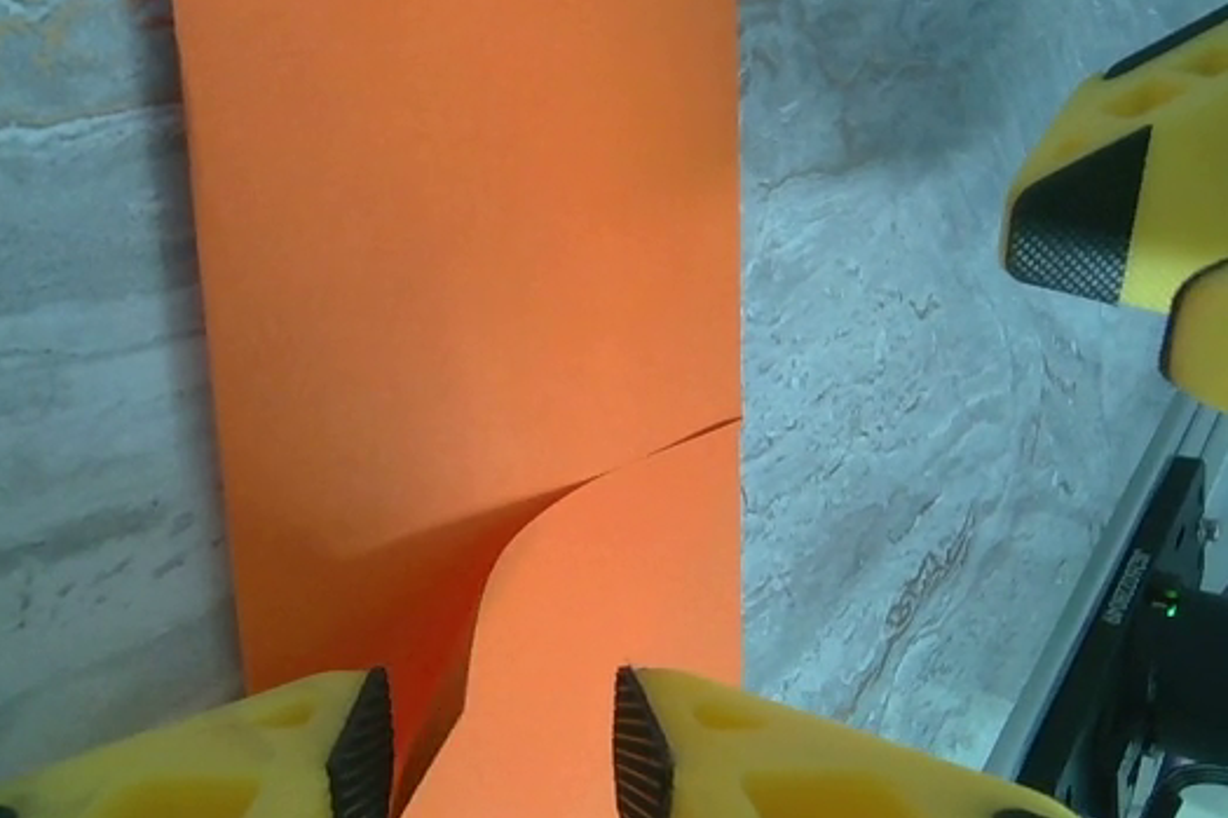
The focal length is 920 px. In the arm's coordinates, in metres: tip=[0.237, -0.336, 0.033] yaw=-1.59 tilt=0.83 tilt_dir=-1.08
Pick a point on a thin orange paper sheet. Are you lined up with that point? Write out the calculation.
Thin orange paper sheet: pixel (455, 19)
Where the gripper would land if lowered straight down: (385, 664)
Offset right in the picture ≈ 0.010 m
Offset up in the picture ≈ 0.075 m
Picture right, in the arm's axes = (cos(yaw), sin(yaw)) = (cos(-1.59), sin(-1.59)) = (-0.019, -1.000)
Picture up, in the arm's axes = (-sin(yaw), cos(yaw)) = (1.000, -0.019)
Move = offset right · picture right + offset up · picture up = 0.010 · (-0.019, -1.000) + 0.075 · (1.000, -0.019) = (0.075, -0.011) m
Goal = tip + move = (0.237, -0.336) + (0.075, -0.011) = (0.312, -0.347) m
Length of the move = √(0.075² + (-0.011)²) = 0.076 m
Lined up (within 0.02 m)? 0.076 ≥ 0.02, so no
